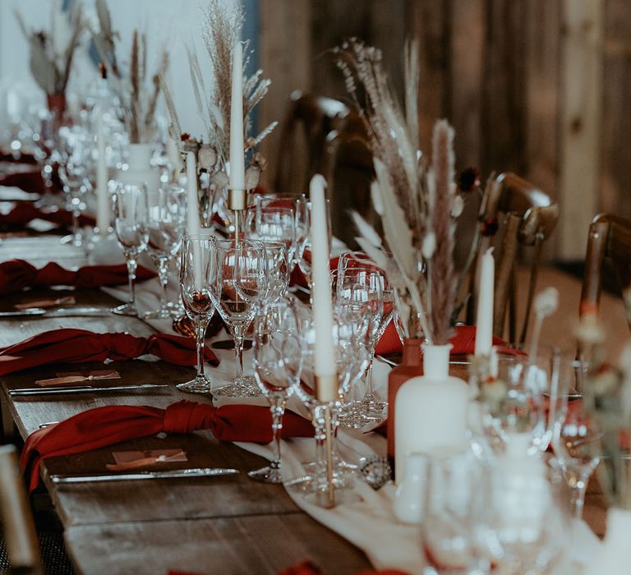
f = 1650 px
Operator: How long does the stemmed glass at (x=346, y=378) measure from end to end?
A) 0.44 metres
B) 1.74 metres
C) 0.87 metres
D) 0.22 metres
Robot: D
Operator: Tell me the width of the dried floral arrangement at (x=407, y=194) in the real world.
A) 0.22 metres
B) 0.13 metres
Robot: B
Operator: The length of the empty wine glass at (x=276, y=370) is what?
A) 0.07 metres
B) 0.34 metres
C) 0.12 metres
D) 0.20 metres
Robot: D
Operator: So which is larger, the silver knife at (x=145, y=476) or else the dried floral arrangement at (x=407, y=194)?
A) the dried floral arrangement
B) the silver knife
Robot: A
Operator: Tell me the distance between the stemmed glass at (x=346, y=378) and the folded napkin at (x=153, y=425).
A) 0.51 metres
B) 0.27 metres
Robot: B
